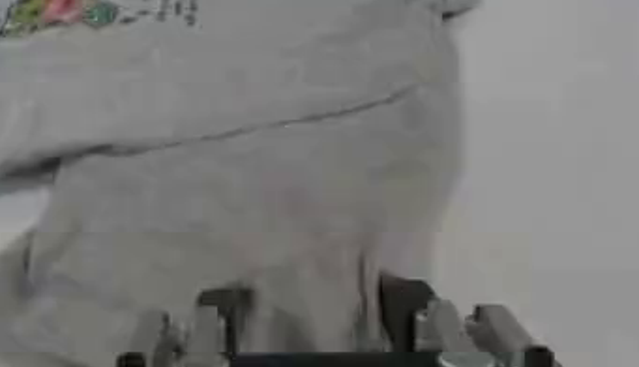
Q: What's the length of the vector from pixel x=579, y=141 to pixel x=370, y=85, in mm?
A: Approximately 101 mm
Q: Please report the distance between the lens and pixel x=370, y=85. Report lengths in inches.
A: Approximately 12.3 in
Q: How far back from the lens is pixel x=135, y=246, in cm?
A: Approximately 24.7 cm
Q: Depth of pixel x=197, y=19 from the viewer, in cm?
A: Approximately 37.7 cm
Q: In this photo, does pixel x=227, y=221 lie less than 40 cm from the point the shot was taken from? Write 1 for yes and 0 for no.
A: 1
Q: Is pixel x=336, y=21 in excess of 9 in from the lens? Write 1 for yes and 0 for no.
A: 1
